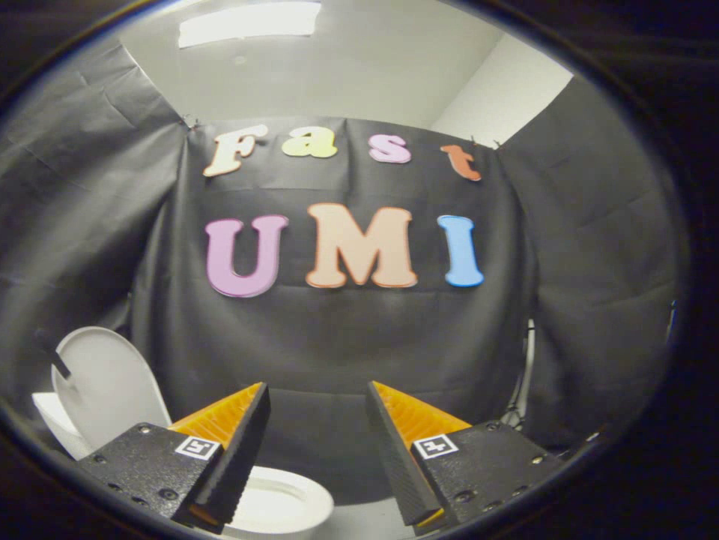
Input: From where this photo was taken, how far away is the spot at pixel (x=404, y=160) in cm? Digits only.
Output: 88.1
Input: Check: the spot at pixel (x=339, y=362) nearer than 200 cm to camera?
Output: yes
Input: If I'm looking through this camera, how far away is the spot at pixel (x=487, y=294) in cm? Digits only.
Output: 77.3
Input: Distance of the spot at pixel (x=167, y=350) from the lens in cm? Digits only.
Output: 50.8
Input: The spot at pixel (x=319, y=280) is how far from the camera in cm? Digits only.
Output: 67.0
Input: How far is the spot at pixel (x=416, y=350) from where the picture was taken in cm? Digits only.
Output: 66.5
